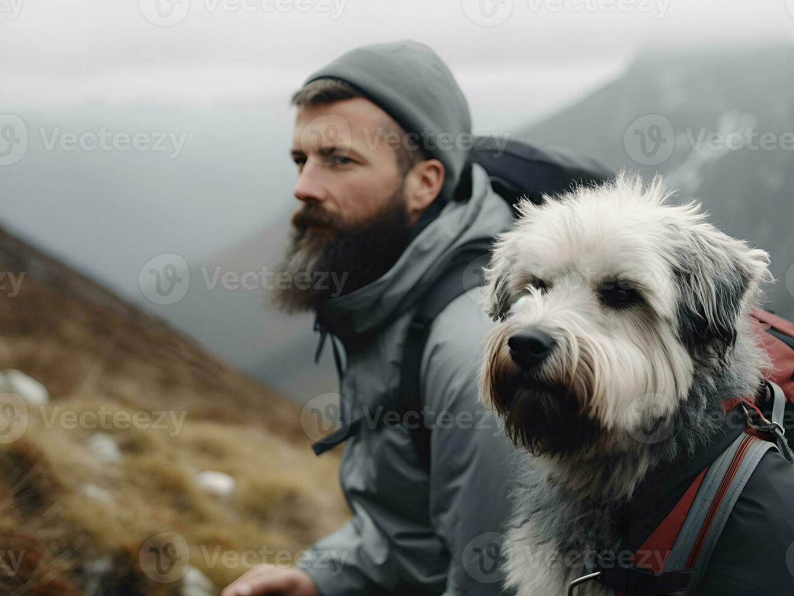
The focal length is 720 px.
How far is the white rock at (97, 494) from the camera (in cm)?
407.4
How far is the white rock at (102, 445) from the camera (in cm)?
439.5
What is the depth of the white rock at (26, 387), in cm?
448.4
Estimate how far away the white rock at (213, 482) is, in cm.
450.8
